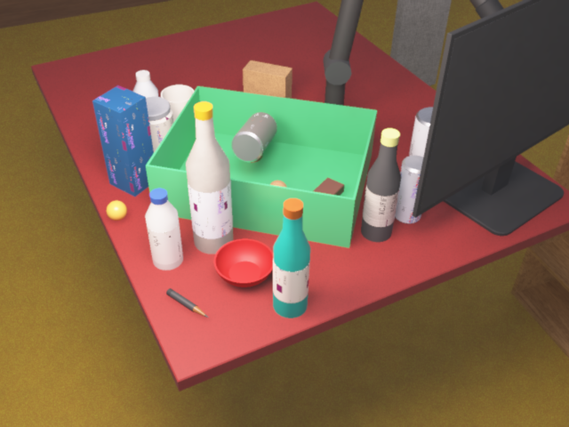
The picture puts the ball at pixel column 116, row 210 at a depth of 1.27m.
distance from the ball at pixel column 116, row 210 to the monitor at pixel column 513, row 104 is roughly 0.76m
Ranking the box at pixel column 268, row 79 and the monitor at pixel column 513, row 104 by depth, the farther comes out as the box.
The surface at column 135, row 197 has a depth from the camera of 1.35m.
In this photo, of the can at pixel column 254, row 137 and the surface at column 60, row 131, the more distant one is the surface at column 60, row 131.
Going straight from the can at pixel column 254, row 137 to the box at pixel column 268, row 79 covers 0.31m.
